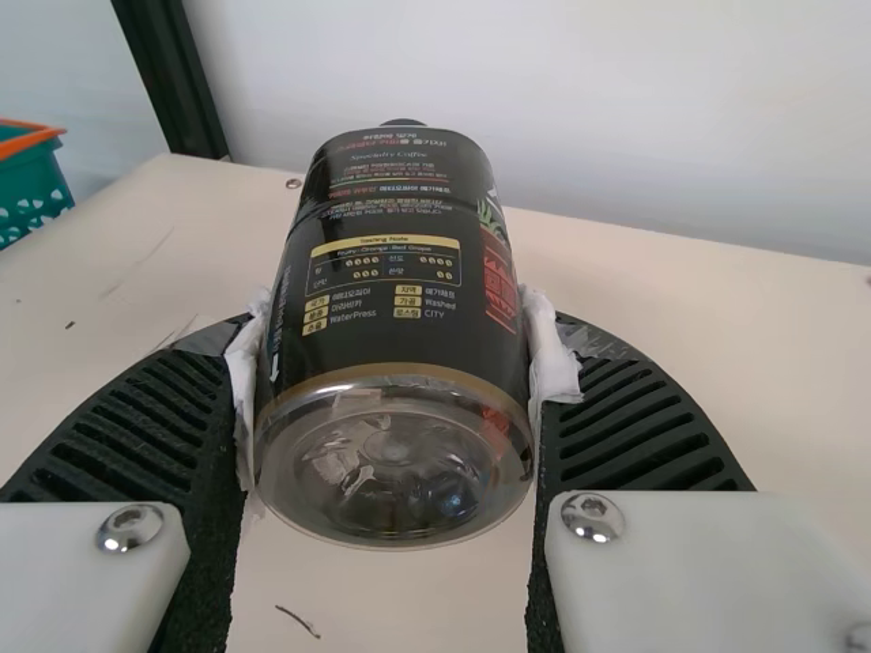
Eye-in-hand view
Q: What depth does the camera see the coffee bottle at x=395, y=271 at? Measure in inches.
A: 4 inches
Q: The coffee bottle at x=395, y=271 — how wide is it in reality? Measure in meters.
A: 0.05 meters
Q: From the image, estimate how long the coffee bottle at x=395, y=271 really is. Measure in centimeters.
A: 10 centimeters
